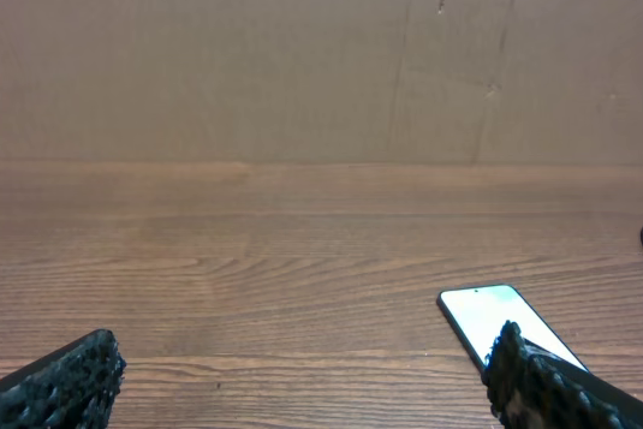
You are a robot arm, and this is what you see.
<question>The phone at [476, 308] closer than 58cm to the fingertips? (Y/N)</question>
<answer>Y</answer>
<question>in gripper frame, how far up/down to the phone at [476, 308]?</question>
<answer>15.1cm down</answer>
